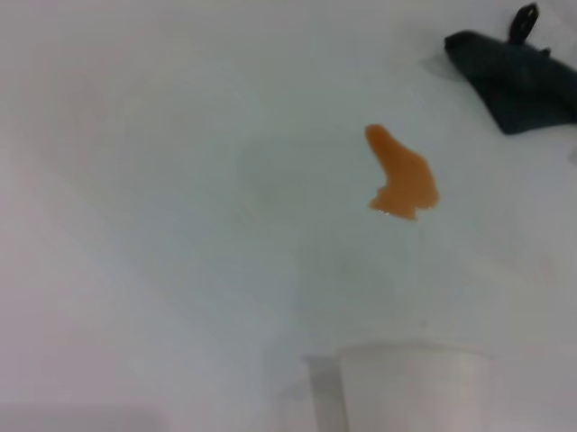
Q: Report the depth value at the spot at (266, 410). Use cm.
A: Close to 27.8 cm.
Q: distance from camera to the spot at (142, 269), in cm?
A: Roughly 30.3 cm from the viewpoint.
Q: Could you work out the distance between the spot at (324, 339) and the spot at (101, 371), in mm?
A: Around 117 mm, point to point.
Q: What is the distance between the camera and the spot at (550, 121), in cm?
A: The camera is 42.7 cm from the spot at (550, 121).
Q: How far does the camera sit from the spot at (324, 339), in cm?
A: The camera is 30.4 cm from the spot at (324, 339).
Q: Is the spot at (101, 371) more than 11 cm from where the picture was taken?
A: Yes.
